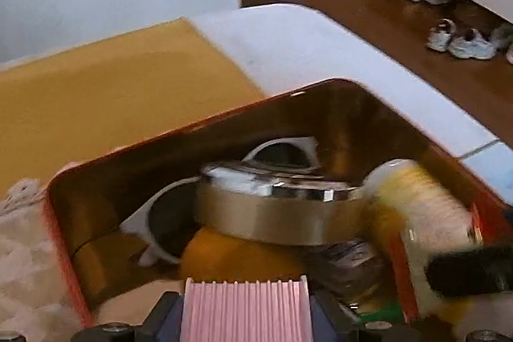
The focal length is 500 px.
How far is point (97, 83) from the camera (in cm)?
38.1
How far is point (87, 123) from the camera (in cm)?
34.6
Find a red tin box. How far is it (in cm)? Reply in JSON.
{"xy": [58, 234], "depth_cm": 19.3}
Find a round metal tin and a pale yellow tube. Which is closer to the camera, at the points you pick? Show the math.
Round metal tin: at (277, 207), depth ≈ 19.1 cm
Pale yellow tube: at (417, 200), depth ≈ 22.2 cm
Depths: 19.1 < 22.2
Closer to the camera: round metal tin
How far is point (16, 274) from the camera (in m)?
0.252
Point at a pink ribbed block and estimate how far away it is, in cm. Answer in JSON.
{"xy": [246, 327], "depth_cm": 13.9}
